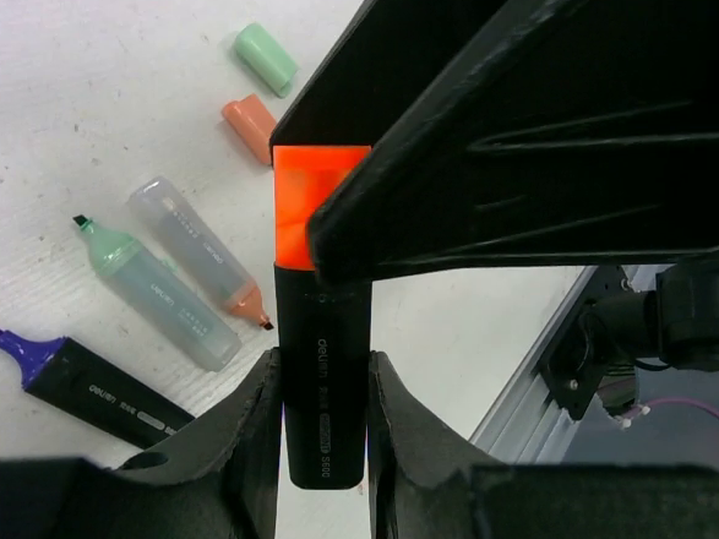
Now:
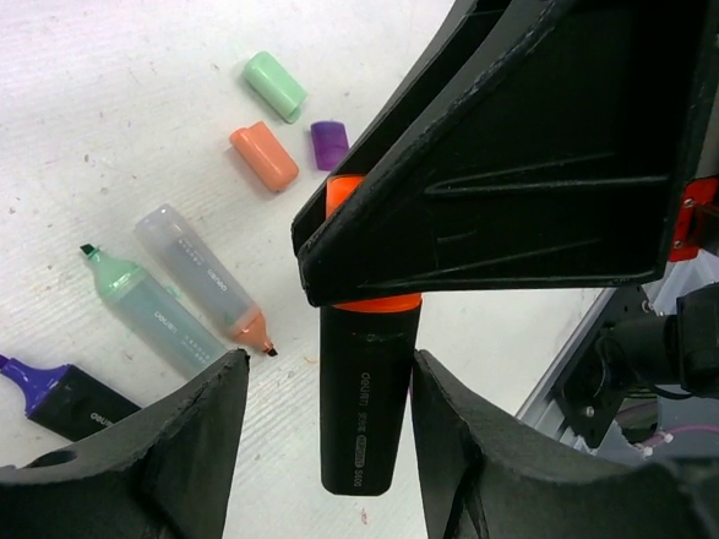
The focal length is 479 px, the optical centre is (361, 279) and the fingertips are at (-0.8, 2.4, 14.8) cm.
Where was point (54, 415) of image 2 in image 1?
[52, 388]
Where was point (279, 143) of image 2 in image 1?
[272, 117]
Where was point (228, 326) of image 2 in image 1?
[224, 299]
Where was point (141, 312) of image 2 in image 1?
[137, 285]
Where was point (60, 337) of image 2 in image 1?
[54, 309]
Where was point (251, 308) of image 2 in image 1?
[247, 282]
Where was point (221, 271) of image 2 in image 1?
[216, 244]
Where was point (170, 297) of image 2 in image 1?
[166, 270]
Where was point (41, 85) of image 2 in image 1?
[26, 50]
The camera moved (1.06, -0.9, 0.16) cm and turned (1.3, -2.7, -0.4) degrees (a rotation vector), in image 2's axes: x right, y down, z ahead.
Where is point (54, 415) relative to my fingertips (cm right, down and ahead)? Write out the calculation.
In image 1: (52, 388)
Lens distortion: small
Without the rotation = (52, 388) rotated by (-1.3, 2.7, 0.4) degrees = (81, 394)
Shift in x = 81 − 54 = 27 px
Pixels from centre = 81 − 361 = -280 px
Depth = (focal length × move right − pixels from centre × move ahead) ÷ shift = (479 × 1.06 − (-280) × 0.16) ÷ 27 = (507.74 − (-44.8)) ÷ 27 = 552.54 ÷ 27 = 20.5 cm
Right of the camera ≈ -13.3 cm
Down from the camera ≈ 5.9 cm
From the fingertips = (right, down, depth) − fingertips = (-13.3, 5.9, 20.5) − (-0.8, 2.4, 14.8) = (-12.5, 3.5, 5.7) cm
Would the fingertips close on that exact spot? no
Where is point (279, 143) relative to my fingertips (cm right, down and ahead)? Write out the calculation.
In image 1: (272, 117)
Lens distortion: small
Without the rotation = (272, 117) rotated by (-1.3, 2.7, 0.4) degrees = (297, 130)
Shift in x = 297 − 279 = 18 px
Pixels from centre = 297 − 361 = -64 px
Depth = (focal length × move right − pixels from centre × move ahead) ÷ shift = (479 × 1.06 − (-64) × 0.16) ÷ 18 = (507.74 − (-10.24)) ÷ 18 = 517.98 ÷ 18 = 28.8 cm
Right of the camera = (x − centre x) × depth ÷ focal length = (279 − 361) × 28.8 ÷ 479 = -4.9 cm
Down from the camera = (y − centre y) × depth ÷ focal length = (143 − 279) × 28.8 ÷ 479 = -8.2 cm
From the fingertips = (right, down, depth) − fingertips = (-4.9, -8.2, 28.8) − (-0.8, 2.4, 14.8) = (-4.1, -10.6, 14.0) cm
Would the fingertips close on that exact spot? no
